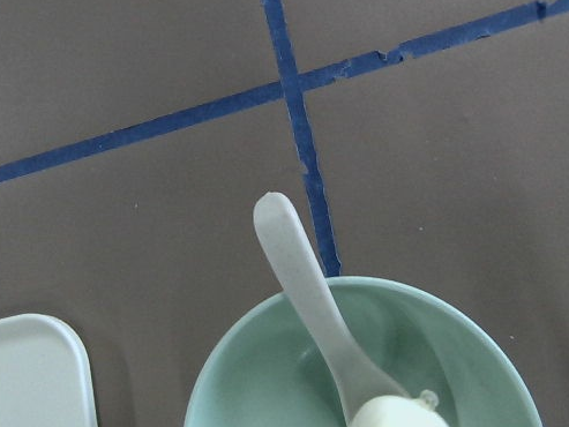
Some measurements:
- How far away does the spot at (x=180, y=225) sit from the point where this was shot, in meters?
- The camera sees the spot at (x=180, y=225) at a depth of 0.289 meters.
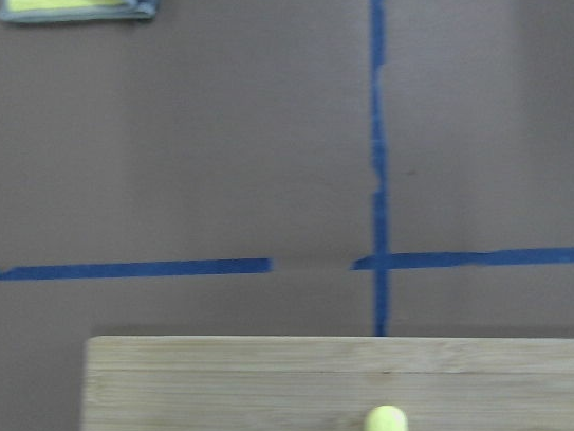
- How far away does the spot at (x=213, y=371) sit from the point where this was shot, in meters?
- The camera sees the spot at (x=213, y=371) at a depth of 0.308 meters.
